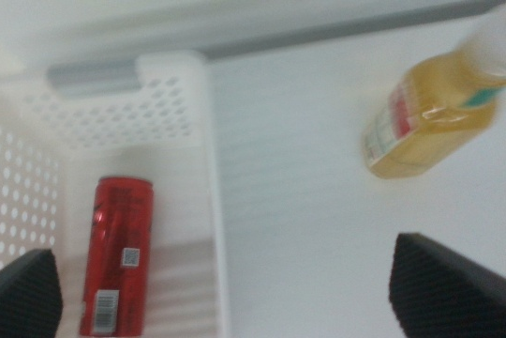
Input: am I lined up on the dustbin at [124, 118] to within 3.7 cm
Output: nope
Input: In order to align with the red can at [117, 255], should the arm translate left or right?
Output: left
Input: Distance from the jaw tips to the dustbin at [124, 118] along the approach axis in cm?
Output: about 28.6 cm
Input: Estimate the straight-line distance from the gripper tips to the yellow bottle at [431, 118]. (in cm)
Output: about 25.4 cm
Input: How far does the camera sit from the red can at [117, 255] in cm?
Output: about 36.2 cm
